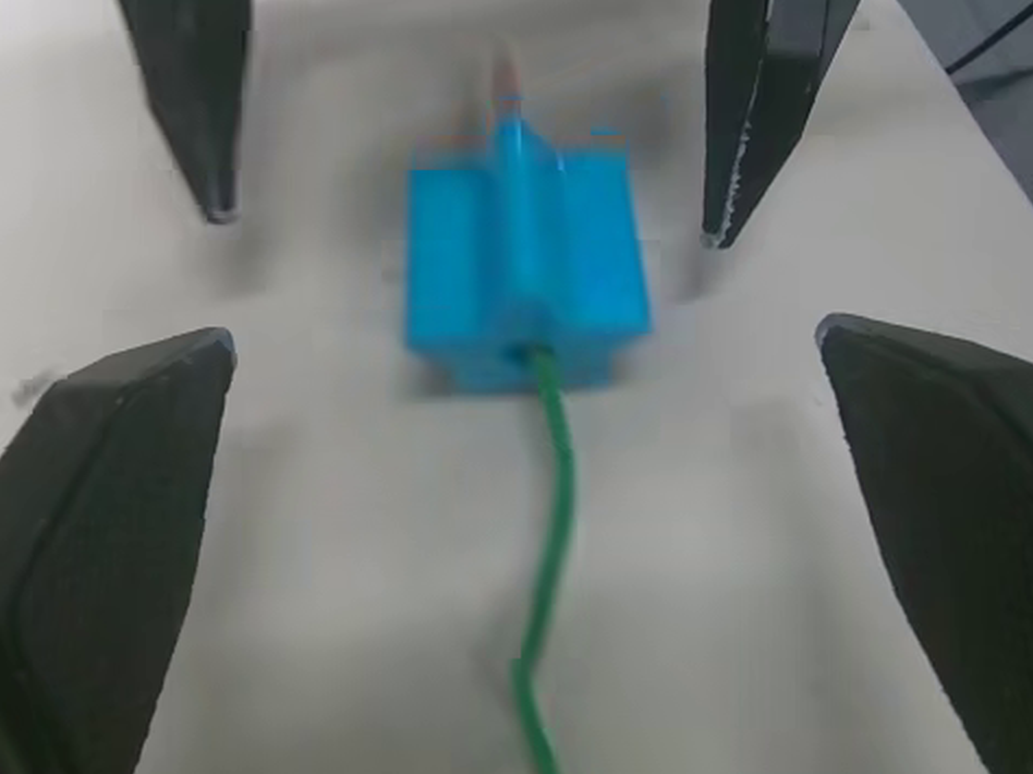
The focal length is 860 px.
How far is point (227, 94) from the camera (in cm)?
12.5
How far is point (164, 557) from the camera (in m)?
0.08
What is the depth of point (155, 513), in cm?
7.8
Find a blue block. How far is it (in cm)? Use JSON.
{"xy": [521, 230], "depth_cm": 11.5}
